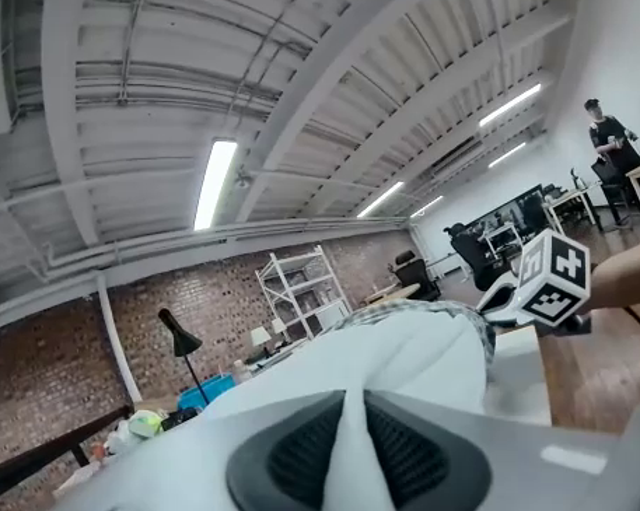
From this vantage point, how far off is point 276,352? Round it. Reply in plain English.
About 2.3 metres.
Identify whichever of point 154,226 and point 471,142 lies farther from the camera. Reply in plain English.
Point 471,142 is further away.
How far is it from point 275,214 over to point 154,273? Round it. Reply in plain English.
Just about 2.2 metres.
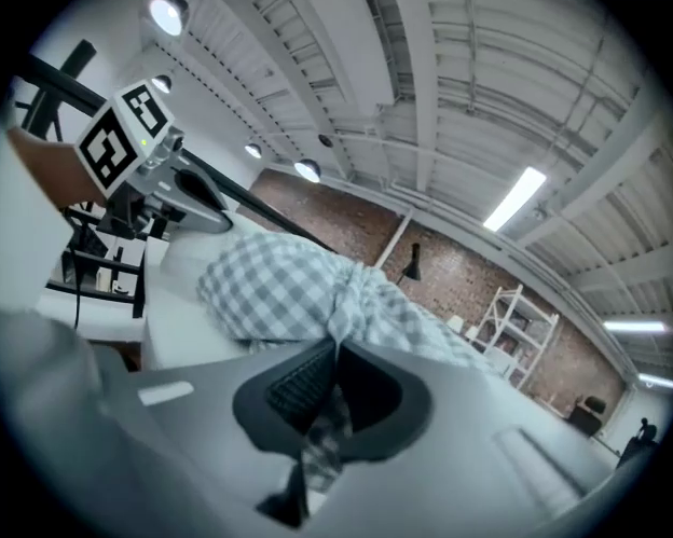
From this vantage point, how far off is point 471,222? Round it. Reply in plain English.
About 2.2 metres.
Identify whichever of point 420,121 and point 257,140 lies farther from the camera. Reply in plain English.
Point 257,140 is further away.
How far is it from point 461,303 over to point 420,121? Round it. Reply in plain English.
Just about 2.8 metres.
